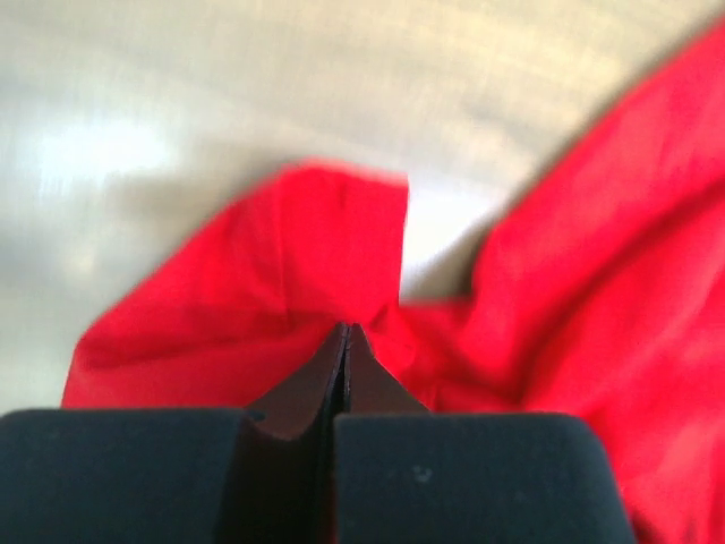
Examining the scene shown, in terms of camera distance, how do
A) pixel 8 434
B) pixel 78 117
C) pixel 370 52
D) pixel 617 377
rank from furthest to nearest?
pixel 617 377, pixel 370 52, pixel 78 117, pixel 8 434

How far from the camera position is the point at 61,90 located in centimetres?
12.5

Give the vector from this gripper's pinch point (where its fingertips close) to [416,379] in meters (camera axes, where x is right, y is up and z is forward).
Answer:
(0.026, -0.022, 0.027)

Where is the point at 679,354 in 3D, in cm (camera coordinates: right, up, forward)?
(14.1, -3.4, 19.7)

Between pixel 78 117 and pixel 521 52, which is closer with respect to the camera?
pixel 78 117

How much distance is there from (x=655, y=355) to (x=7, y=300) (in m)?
0.238

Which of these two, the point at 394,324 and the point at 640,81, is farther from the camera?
the point at 640,81

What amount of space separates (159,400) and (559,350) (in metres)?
0.152

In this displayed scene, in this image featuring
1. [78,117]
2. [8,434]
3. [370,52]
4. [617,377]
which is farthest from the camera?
[617,377]

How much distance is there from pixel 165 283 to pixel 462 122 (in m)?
0.121

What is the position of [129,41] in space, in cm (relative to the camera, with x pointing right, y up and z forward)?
(-6.9, 6.9, 12.9)

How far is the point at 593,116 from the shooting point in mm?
189

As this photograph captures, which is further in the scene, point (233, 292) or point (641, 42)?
point (641, 42)

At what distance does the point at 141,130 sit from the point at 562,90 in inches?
6.31

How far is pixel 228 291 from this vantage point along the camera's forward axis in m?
0.151

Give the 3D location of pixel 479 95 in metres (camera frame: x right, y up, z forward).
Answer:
(0.044, 0.070, 0.169)

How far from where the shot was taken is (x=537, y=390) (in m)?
0.179

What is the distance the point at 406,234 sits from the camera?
16.9 cm

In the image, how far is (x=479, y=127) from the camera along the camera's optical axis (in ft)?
0.562

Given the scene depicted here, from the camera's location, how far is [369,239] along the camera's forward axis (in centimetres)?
16.1

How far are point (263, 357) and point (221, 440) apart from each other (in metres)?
0.121

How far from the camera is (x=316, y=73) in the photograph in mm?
148

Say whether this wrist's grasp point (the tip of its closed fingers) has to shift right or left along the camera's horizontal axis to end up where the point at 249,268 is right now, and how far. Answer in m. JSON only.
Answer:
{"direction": "left", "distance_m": 0.033}

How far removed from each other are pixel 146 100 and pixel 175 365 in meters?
0.083

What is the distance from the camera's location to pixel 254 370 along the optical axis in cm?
15.0

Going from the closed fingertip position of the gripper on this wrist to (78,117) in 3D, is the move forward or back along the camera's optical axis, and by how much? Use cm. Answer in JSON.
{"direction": "back", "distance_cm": 2.1}

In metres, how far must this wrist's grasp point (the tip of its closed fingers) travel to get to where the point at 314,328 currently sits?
0.014
